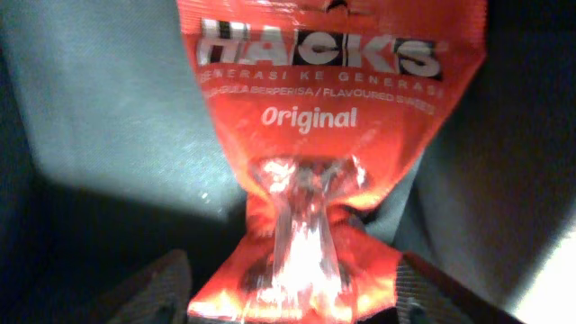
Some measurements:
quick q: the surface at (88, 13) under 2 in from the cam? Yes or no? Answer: No
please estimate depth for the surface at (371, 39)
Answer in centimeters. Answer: About 10.5 cm
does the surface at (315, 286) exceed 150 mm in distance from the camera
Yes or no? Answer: No
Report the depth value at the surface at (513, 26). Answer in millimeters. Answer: About 96 mm
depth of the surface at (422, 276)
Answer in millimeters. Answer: About 76 mm
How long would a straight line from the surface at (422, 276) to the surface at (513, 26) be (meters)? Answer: About 0.087 m
